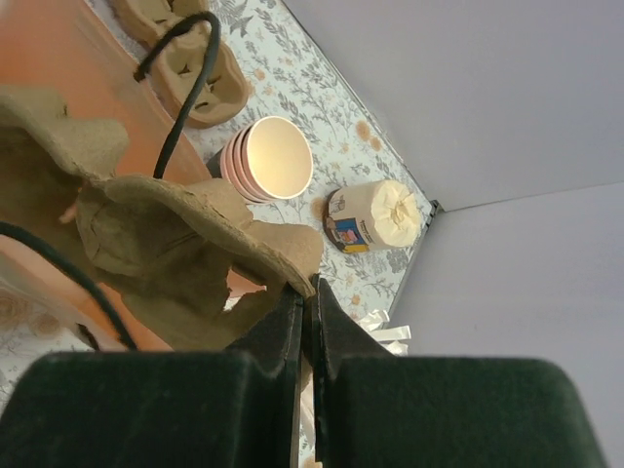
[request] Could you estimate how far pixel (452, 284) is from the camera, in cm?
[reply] Approximately 73.6 centimetres.
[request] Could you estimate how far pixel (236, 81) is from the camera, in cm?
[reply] Approximately 49.0 centimetres.
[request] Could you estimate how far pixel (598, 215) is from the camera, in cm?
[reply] Approximately 63.3 centimetres.
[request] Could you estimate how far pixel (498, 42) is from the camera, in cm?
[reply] Approximately 56.9 centimetres.
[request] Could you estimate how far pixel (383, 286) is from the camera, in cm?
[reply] Approximately 73.2 centimetres.
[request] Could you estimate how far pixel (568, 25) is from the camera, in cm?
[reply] Approximately 51.4 centimetres.
